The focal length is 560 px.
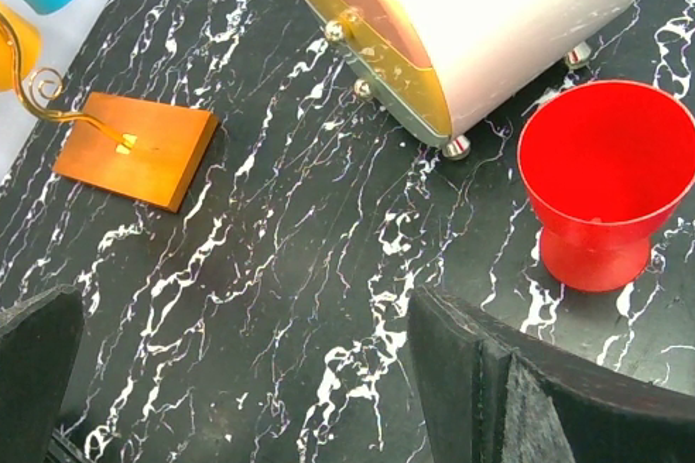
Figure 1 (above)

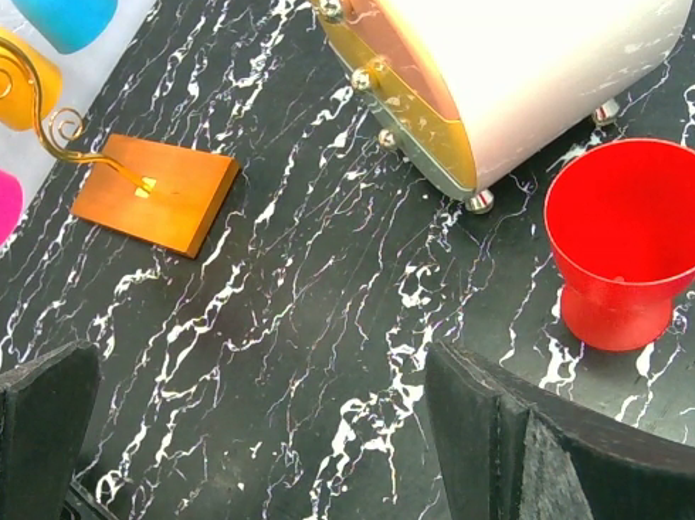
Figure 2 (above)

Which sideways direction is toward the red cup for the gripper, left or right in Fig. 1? Right.
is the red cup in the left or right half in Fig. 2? Right.
